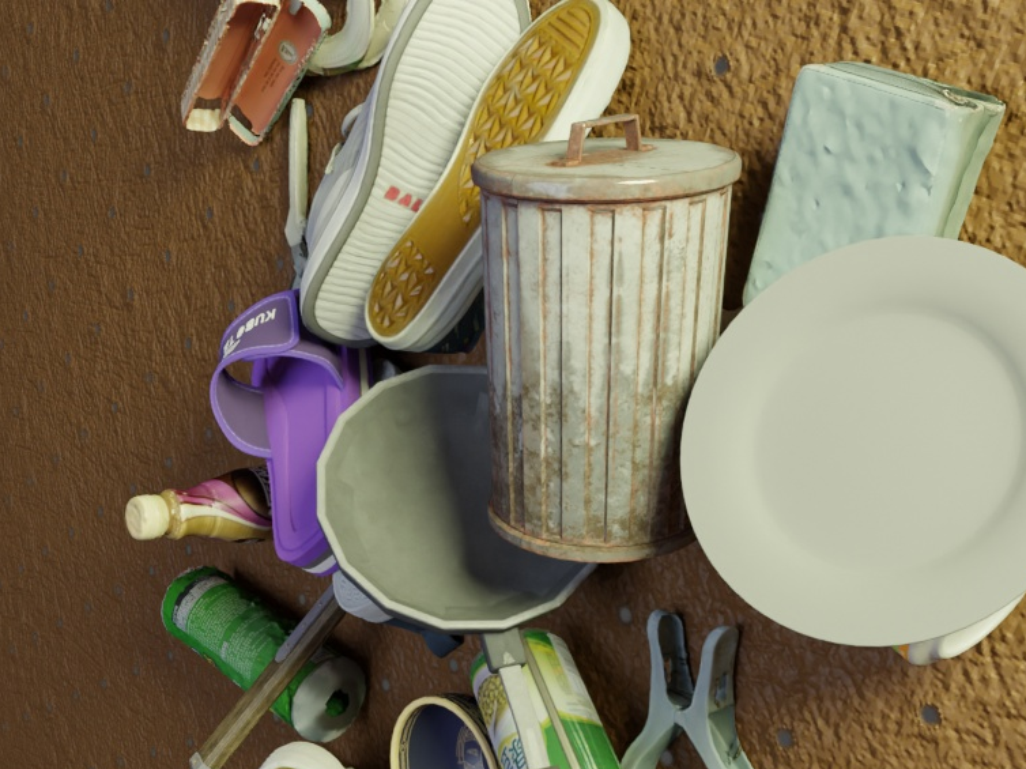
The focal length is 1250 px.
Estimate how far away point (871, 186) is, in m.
0.558
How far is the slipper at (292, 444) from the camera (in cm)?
86.6
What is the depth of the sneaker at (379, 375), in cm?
85.9
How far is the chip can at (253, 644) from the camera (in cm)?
104.4
